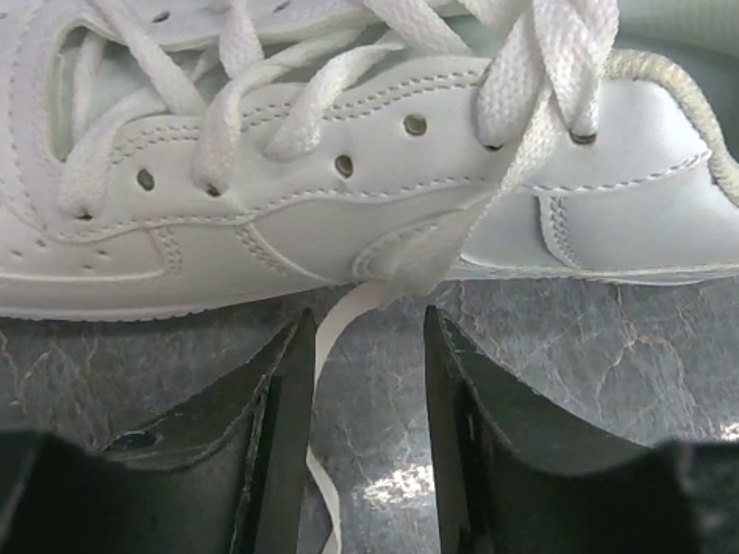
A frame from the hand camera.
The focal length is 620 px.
Judging by eye, the shoe at (x=114, y=138) is 0.112 m from the camera.
Compared with the jaws, the shoe at (x=114, y=138) is off to the left.
